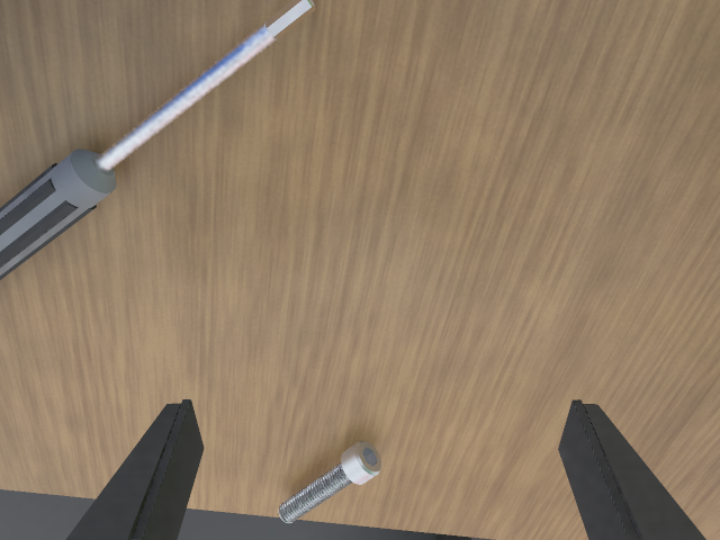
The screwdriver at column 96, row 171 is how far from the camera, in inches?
5
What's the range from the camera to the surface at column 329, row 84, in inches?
5
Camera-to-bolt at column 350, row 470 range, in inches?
7
